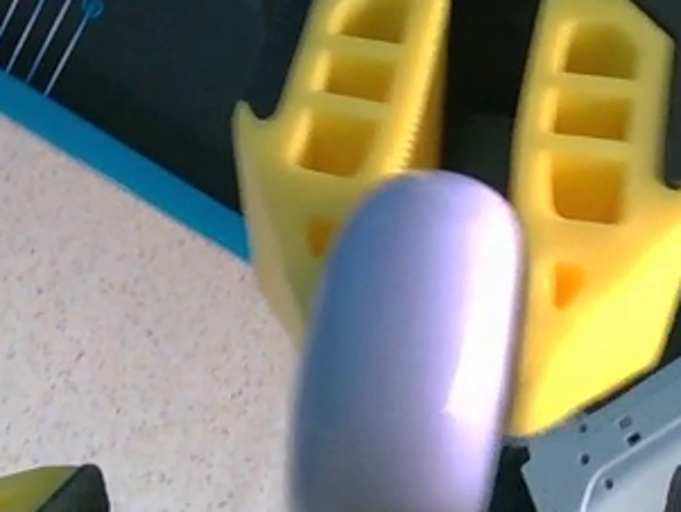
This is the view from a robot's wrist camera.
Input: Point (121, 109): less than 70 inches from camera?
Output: yes
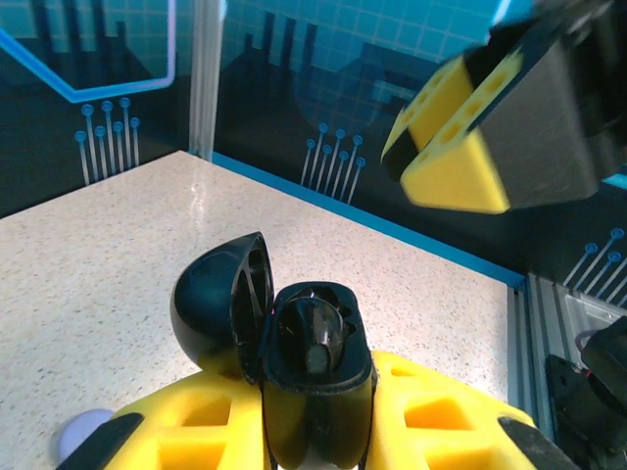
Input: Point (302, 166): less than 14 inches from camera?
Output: no
